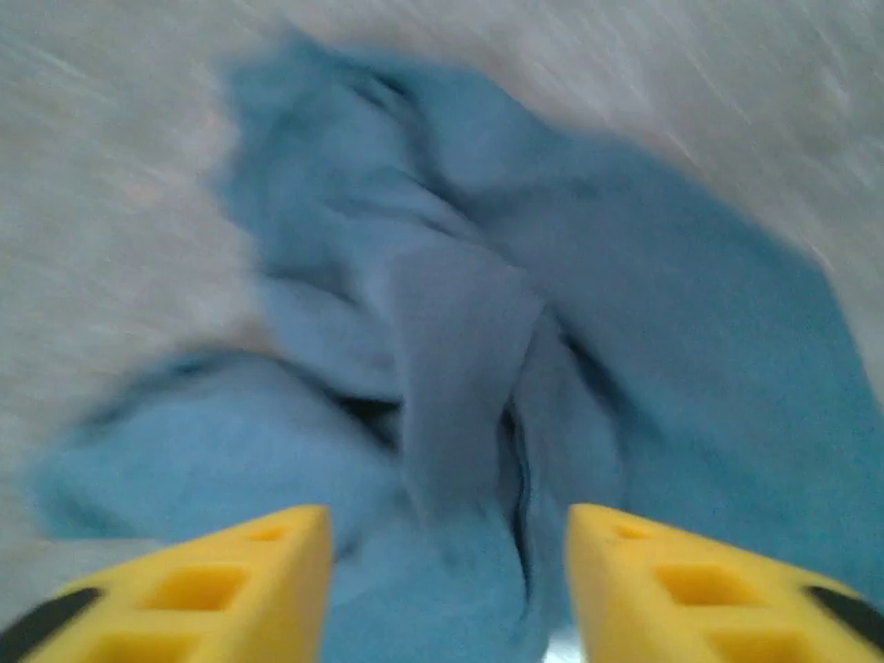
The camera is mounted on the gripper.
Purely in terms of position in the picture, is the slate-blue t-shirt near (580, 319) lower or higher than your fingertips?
Higher

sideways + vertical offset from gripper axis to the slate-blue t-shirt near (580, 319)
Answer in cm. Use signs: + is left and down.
[-5.4, 2.1]

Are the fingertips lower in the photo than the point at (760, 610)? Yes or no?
No

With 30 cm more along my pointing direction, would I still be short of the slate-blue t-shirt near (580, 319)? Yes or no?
No

